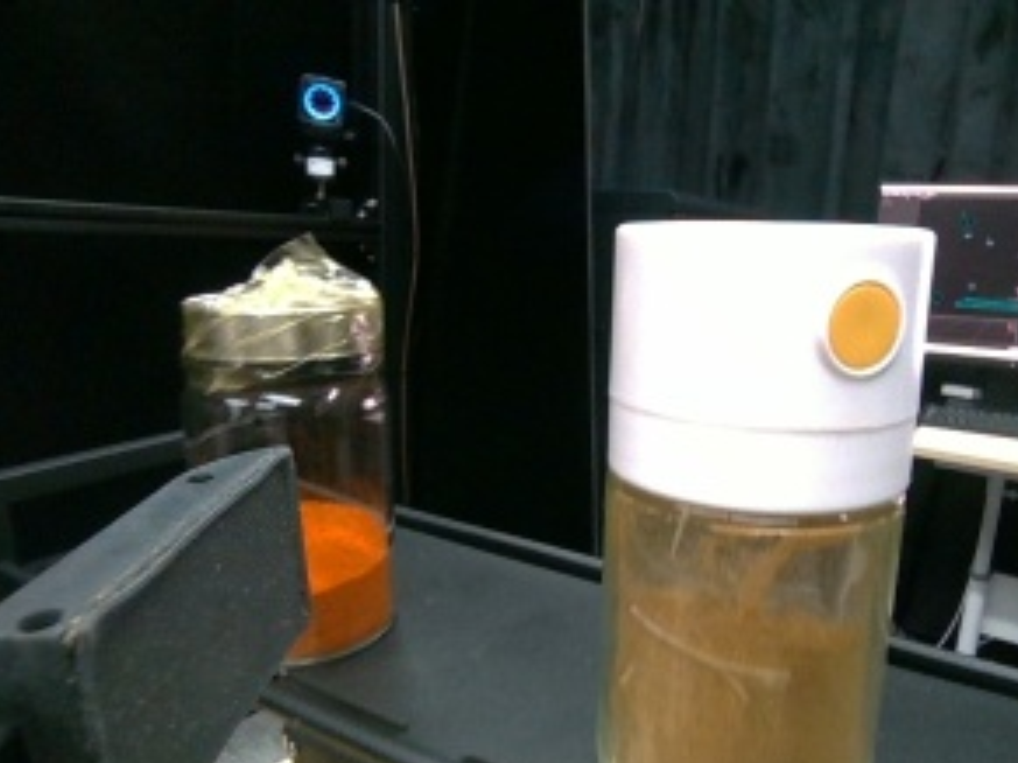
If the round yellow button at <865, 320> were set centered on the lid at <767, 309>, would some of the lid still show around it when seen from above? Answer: yes
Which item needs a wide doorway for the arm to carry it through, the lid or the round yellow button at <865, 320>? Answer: the lid
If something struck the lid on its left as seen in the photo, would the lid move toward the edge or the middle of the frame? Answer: the edge
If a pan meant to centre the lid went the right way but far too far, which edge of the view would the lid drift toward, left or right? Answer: left
